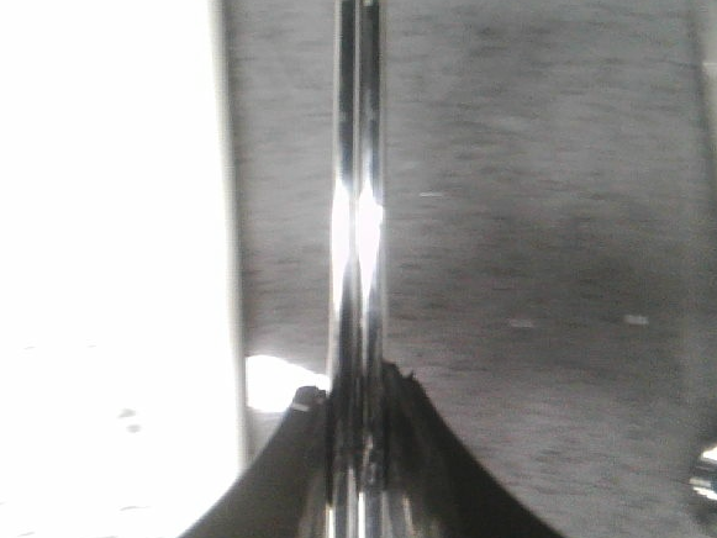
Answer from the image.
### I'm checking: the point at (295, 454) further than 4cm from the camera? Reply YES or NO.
YES

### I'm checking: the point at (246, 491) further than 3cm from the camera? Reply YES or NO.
YES

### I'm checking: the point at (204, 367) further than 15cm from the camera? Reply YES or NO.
YES

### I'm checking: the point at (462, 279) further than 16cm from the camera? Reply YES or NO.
YES

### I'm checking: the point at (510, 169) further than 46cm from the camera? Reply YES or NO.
NO

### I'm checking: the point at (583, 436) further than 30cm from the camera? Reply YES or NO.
NO

